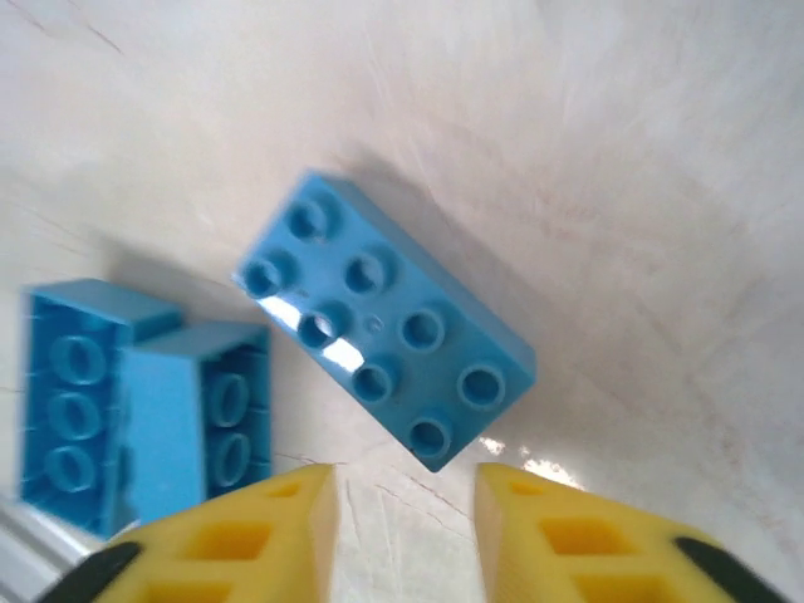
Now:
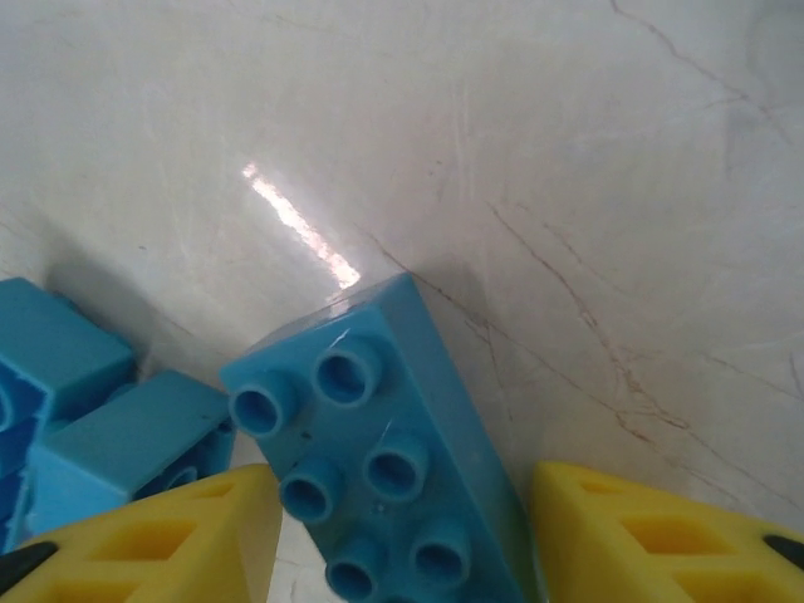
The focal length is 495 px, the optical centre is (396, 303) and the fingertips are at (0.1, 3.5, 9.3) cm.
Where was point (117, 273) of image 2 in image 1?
[159, 254]
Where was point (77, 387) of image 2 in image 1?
[144, 322]
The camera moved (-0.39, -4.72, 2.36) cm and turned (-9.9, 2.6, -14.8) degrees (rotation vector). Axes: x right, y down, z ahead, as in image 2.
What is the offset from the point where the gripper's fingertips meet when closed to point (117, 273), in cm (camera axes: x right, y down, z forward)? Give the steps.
In image 1: (159, 254)
Lens distortion: small
Corrected for the turn = (159, 254) rotated by (9.9, -2.6, 14.8) degrees = (153, 97)
Shift in y = 97 - 273 = -176 px
Pixels from centre = 97 - 303 = -206 px
Depth = (focal length * move down - pixels from centre * move ahead) / shift = (495 * (-4.72) - (-206) * 2.36) / (-176) = (-2336.4 - (-486.16)) / (-176) = -1850.24 / (-176) = 10.5 cm
Right of the camera = (x - centre x) * depth / focal length = (117 - 396) * 10.5 / 495 = -5.9 cm
Down from the camera = (y - centre y) * depth / focal length = (273 - 303) * 10.5 / 495 = -0.6 cm
From the fingertips = (right, down, depth) - fingertips = (-5.9, -0.6, 10.5) - (0.1, 3.5, 9.3) = (-6.0, -4.1, 1.2) cm
Is that point where the fingertips would close? no
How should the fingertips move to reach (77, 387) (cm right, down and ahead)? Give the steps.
In image 1: (144, 322)
Lens distortion: small
Corrected for the turn = (144, 322) rotated by (9.9, -2.6, 14.8) degrees = (125, 165)
Shift in y = 165 - 387 = -222 px
Pixels from centre = 165 - 303 = -138 px
Depth = (focal length * move down - pixels from centre * move ahead) / shift = (495 * (-4.72) - (-138) * 2.36) / (-222) = (-2336.4 - (-325.68)) / (-222) = -2010.72 / (-222) = 9.1 cm
Right of the camera = (x - centre x) * depth / focal length = (77 - 396) * 9.1 / 495 = -5.9 cm
Down from the camera = (y - centre y) * depth / focal length = (387 - 303) * 9.1 / 495 = 1.5 cm
From the fingertips = (right, down, depth) - fingertips = (-5.9, 1.5, 9.1) - (0.1, 3.5, 9.3) = (-6.0, -2.0, -0.2) cm
Is that point where the fingertips would close? no
